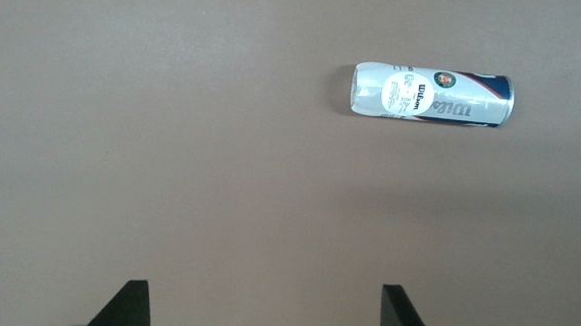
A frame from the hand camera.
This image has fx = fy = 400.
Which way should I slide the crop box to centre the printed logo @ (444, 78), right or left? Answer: right
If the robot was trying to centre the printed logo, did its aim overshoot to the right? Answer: no
